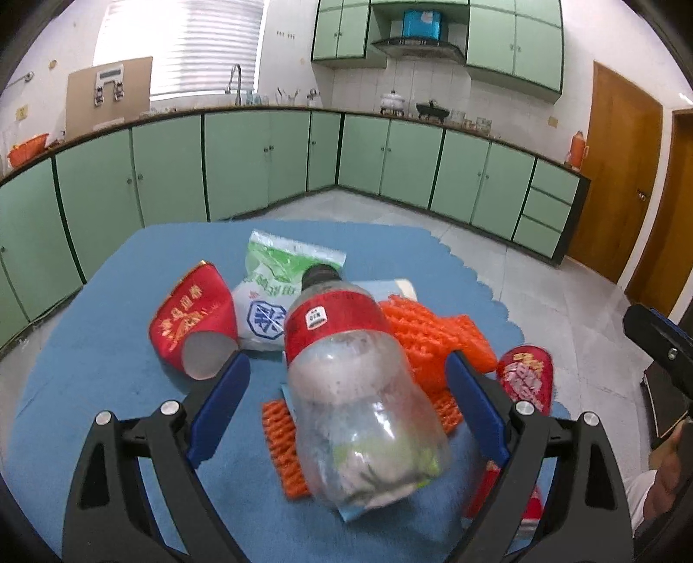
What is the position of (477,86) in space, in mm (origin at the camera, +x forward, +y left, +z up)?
(1713, -1169, 1799)

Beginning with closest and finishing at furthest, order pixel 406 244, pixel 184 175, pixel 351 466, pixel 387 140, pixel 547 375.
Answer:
pixel 351 466
pixel 547 375
pixel 406 244
pixel 184 175
pixel 387 140

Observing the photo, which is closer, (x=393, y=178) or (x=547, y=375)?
(x=547, y=375)

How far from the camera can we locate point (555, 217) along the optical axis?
58.31 inches

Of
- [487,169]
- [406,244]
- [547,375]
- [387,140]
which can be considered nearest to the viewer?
[547,375]

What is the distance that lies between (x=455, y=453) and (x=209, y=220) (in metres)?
1.701

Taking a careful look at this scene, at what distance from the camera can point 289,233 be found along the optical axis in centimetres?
39.9

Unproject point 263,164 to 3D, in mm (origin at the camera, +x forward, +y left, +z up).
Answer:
(1612, 585, 814)

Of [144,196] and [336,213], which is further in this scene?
[336,213]

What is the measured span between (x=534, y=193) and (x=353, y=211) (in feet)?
4.606

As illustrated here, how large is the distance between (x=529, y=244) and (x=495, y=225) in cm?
31.4

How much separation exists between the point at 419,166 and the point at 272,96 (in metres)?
1.468

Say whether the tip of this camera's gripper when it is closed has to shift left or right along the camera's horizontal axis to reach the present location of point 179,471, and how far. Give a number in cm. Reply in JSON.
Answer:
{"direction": "left", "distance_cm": 4.1}

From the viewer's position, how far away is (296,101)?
2131mm

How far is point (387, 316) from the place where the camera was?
164 mm

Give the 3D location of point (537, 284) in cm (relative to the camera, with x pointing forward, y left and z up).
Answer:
(138.9, -120.1, -0.1)

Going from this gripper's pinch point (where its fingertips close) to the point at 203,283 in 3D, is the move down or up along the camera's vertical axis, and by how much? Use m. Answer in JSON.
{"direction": "up", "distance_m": 0.035}

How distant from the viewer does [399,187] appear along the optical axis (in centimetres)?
212.6

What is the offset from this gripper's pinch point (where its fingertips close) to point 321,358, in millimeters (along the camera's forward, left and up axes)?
(-28, 11, 5)

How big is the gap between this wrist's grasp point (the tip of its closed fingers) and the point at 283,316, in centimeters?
9.7

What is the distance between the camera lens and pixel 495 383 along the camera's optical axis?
0.080 m

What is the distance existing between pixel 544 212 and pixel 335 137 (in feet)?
6.082

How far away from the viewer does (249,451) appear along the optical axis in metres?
0.140

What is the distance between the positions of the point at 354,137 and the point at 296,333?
2.397m

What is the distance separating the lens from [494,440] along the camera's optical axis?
0.202 ft

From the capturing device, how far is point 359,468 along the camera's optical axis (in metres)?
0.070

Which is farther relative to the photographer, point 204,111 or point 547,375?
point 204,111
